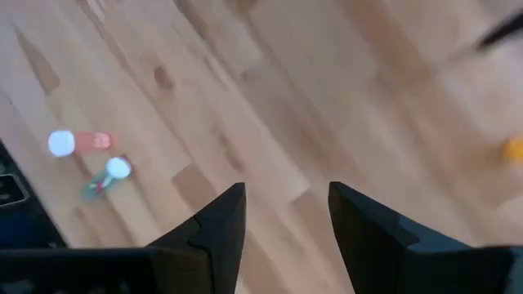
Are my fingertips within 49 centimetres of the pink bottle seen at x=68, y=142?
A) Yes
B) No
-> A
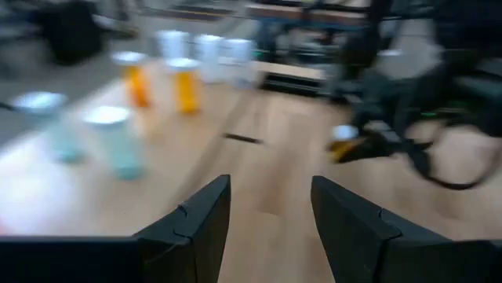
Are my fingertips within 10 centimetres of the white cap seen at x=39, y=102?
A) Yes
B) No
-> B
